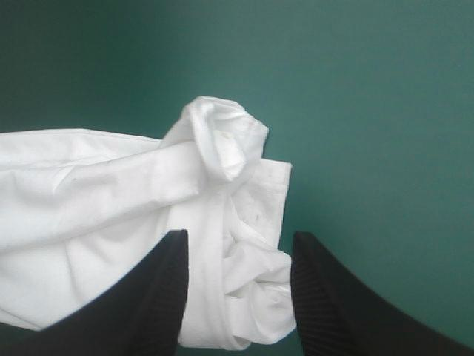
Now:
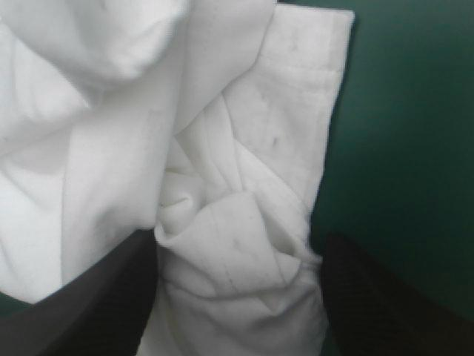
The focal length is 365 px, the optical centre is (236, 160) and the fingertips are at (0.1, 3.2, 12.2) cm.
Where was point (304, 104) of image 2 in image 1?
[273, 198]
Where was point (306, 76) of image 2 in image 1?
[275, 186]
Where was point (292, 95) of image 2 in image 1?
[268, 194]
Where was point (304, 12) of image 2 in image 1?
[273, 162]
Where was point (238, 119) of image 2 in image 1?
[239, 207]
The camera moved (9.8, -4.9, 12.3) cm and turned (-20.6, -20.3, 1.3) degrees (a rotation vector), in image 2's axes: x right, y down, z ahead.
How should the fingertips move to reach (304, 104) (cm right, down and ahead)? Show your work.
Same point in image 1: (273, 198)
Lens distortion: small
With the camera's turn undone = (273, 198) rotated by (20.6, 20.3, -1.3) degrees = (419, 57)
Parallax in x = 419 − 304 = 115 px
Pixels from centre = 419 − 236 = 183 px
Depth = (focal length × move right − pixels from centre × move ahead) ÷ parallax = (365 × 9.8 − 183 × 12.3) ÷ 115 = (3577 − 2250.9) ÷ 115 = 1326.1 ÷ 115 = 11.5 cm
Right of the camera = (x − centre x) × depth ÷ focal length = (304 − 236) × 11.5 ÷ 365 = 2.1 cm
Down from the camera = (y − centre y) × depth ÷ focal length = (104 − 160) × 11.5 ÷ 365 = -1.8 cm
Offset = (right, down, depth) − fingertips = (2.1, -1.8, 11.5) − (0.1, 3.2, 12.2) = (2.0, -5.0, -0.7) cm
Would closing now pinch that exact spot? no
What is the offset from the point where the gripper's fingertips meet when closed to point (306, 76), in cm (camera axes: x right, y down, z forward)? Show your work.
Same point in image 1: (275, 186)
Lens distortion: small
With the camera's turn undone = (275, 186) rotated by (20.6, 20.3, -1.3) degrees = (423, 43)
Parallax in x = 423 − 306 = 117 px
Pixels from centre = 423 − 236 = 187 px
Depth = (focal length × move right − pixels from centre × move ahead) ÷ parallax = (365 × 9.8 − 187 × 12.3) ÷ 117 = (3577 − 2300.1) ÷ 117 = 1276.9 ÷ 117 = 10.9 cm
Right of the camera = (x − centre x) × depth ÷ focal length = (306 − 236) × 10.9 ÷ 365 = 2.1 cm
Down from the camera = (y − centre y) × depth ÷ focal length = (76 − 160) × 10.9 ÷ 365 = -2.5 cm
Offset = (right, down, depth) − fingertips = (2.1, -2.5, 10.9) − (0.1, 3.2, 12.2) = (2.0, -5.7, -1.3) cm
Would closing now pinch that exact spot? no
